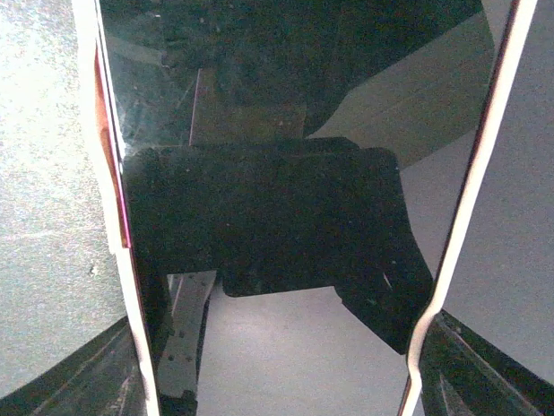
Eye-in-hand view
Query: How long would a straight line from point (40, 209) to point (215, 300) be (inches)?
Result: 1.9 inches
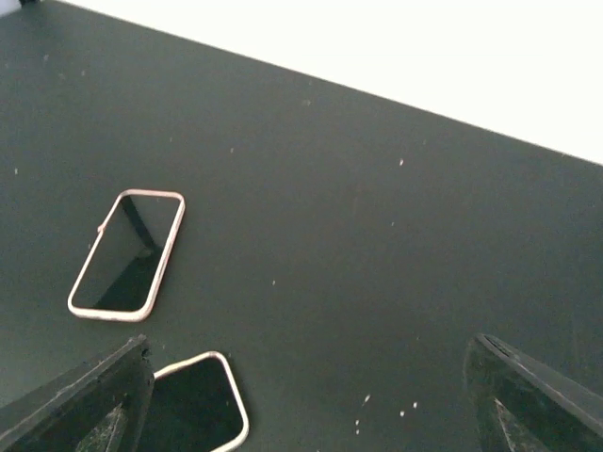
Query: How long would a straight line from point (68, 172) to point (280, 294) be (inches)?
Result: 12.0 inches
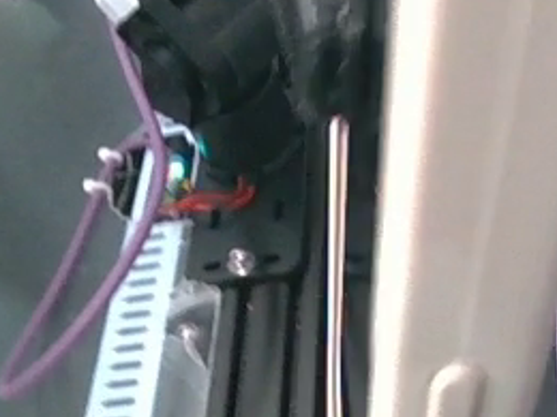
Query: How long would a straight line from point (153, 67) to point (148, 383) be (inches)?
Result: 6.7 inches
